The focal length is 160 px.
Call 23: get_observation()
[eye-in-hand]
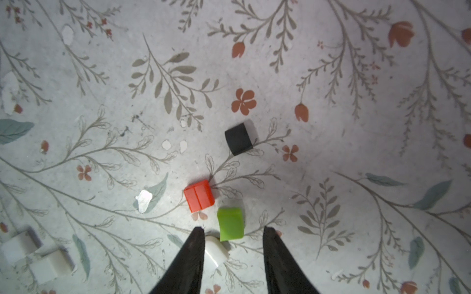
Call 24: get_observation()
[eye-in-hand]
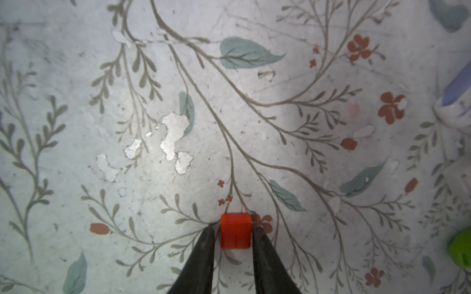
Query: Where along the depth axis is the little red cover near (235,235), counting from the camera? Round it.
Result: Roughly 4in
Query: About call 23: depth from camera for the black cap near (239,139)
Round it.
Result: Roughly 4in
